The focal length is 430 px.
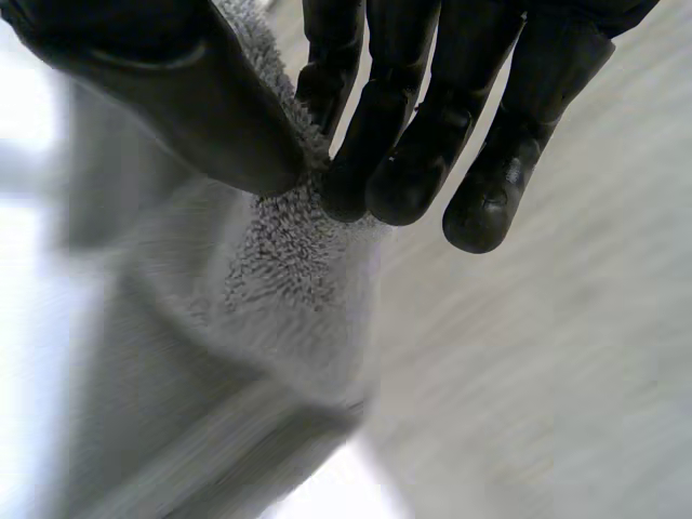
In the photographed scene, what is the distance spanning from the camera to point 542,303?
1.818ft

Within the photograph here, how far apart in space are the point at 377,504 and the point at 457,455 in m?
0.14

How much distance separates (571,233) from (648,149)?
13.2cm

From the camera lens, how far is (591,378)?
0.52 metres

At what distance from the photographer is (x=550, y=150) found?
1.884 feet

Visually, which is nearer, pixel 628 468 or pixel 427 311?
pixel 628 468

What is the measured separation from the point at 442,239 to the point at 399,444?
0.30m

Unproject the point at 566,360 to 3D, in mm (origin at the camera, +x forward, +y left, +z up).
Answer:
(533, -282, -132)

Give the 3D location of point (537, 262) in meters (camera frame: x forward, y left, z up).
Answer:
(0.564, -0.260, -0.008)

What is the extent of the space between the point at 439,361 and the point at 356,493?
0.23 meters

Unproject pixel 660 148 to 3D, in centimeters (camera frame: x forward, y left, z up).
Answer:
(51.4, -38.8, 13.1)

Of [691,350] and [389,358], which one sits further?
[389,358]

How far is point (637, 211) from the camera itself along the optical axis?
0.52 metres

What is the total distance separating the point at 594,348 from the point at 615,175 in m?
0.22

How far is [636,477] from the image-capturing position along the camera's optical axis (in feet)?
1.59

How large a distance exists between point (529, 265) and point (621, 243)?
10.9 cm

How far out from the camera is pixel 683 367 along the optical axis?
1.562ft

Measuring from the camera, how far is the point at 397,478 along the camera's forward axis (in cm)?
61.1

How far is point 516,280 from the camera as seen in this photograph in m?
0.57

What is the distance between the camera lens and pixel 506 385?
561 mm

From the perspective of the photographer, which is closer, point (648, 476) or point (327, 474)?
point (648, 476)
